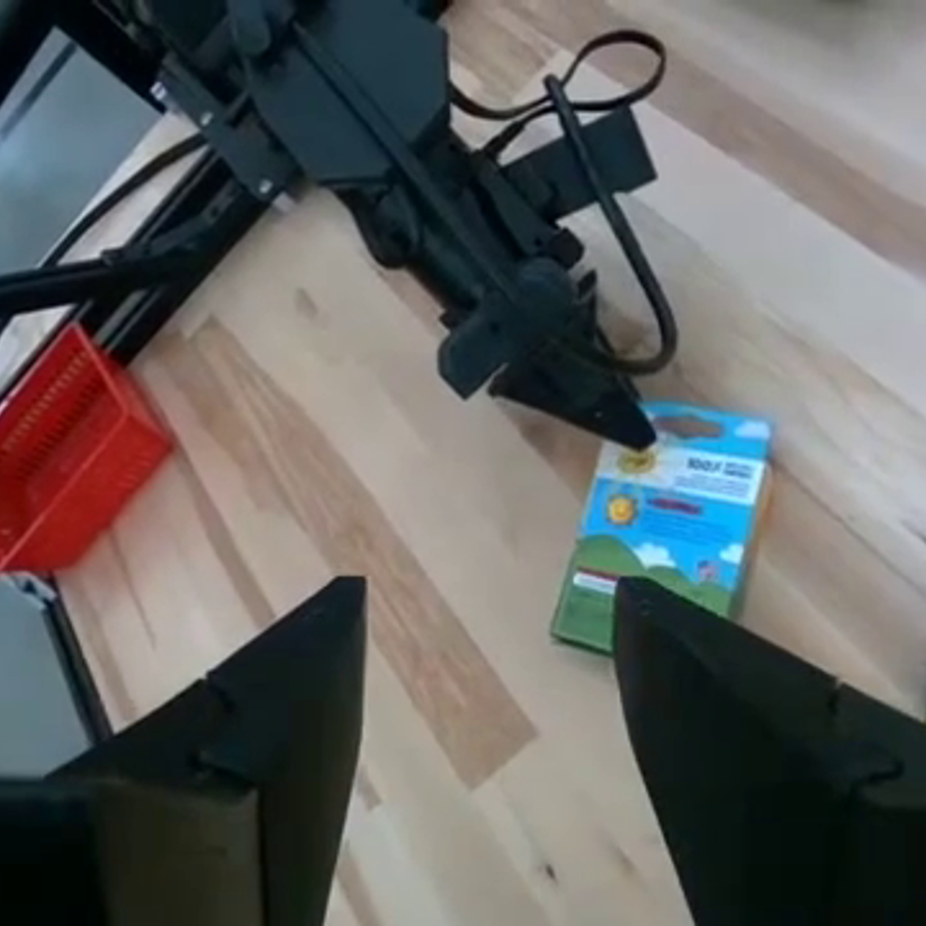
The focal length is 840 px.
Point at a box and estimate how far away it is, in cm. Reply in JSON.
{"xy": [677, 497], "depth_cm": 36.5}
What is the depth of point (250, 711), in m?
0.070
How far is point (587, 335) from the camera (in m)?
0.346
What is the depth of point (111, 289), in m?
0.580
